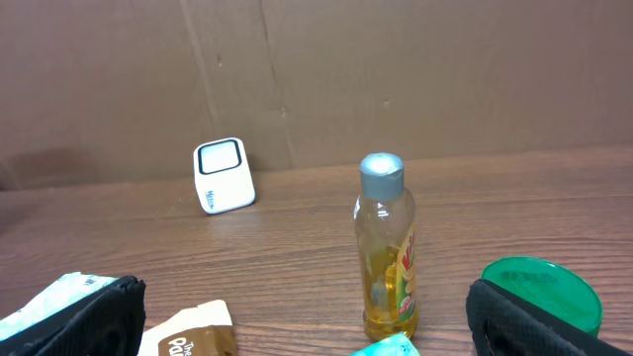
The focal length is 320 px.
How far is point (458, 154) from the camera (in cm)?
59.1
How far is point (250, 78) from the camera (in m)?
0.59
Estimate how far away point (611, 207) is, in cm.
39.6
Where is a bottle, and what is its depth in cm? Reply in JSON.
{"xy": [386, 204], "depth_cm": 22.8}
